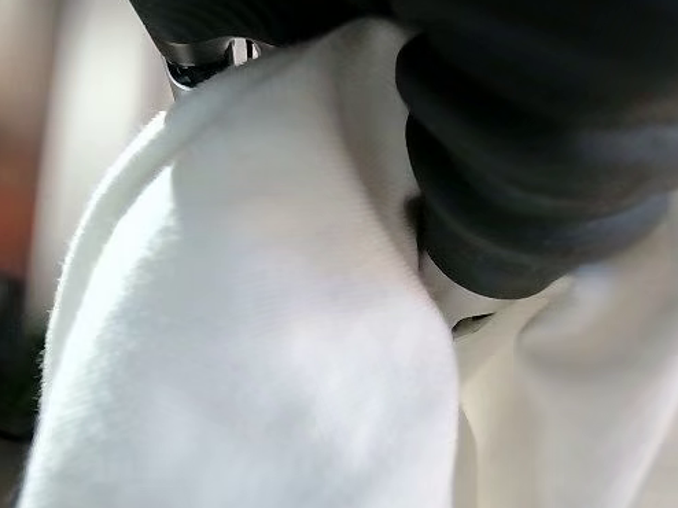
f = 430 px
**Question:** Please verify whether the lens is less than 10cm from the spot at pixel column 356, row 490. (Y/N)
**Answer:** Y

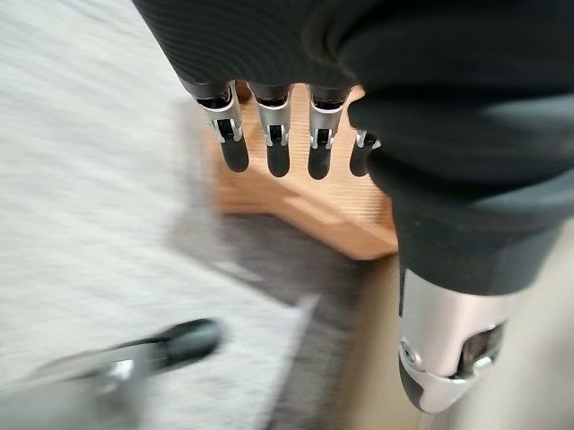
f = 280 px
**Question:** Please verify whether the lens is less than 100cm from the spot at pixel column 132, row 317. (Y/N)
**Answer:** Y

